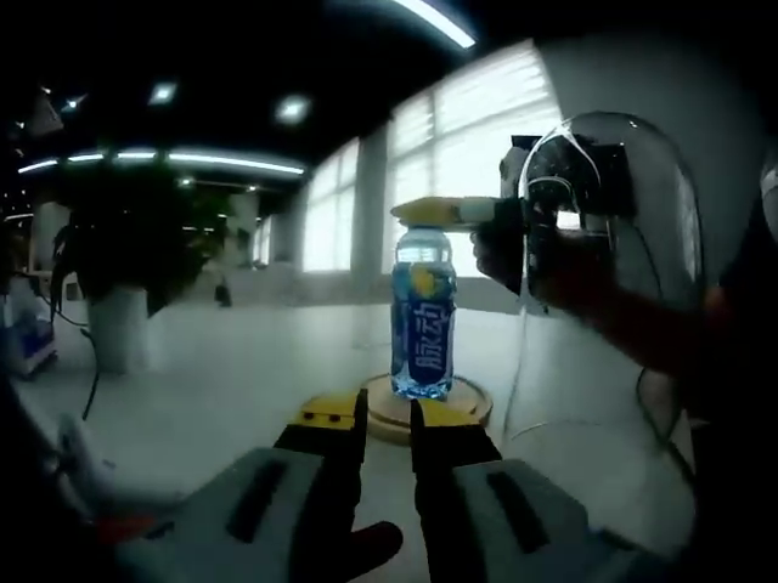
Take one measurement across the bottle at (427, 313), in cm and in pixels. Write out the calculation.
Real span ~ 6.4 cm
Opposite edges: (392, 313), (454, 313)
Span in the image = 454 - 392 = 62 px
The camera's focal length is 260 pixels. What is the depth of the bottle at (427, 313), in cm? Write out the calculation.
Depth = focal length * real span / span in the image = 260 * 6.4 / 62 = 26.8 cm
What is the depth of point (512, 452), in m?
0.17
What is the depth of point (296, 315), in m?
0.90
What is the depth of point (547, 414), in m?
0.23
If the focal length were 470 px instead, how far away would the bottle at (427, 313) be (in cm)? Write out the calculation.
Depth = focal length * real span / span in the image = 470 * 6.4 / 62 = 48.5 cm
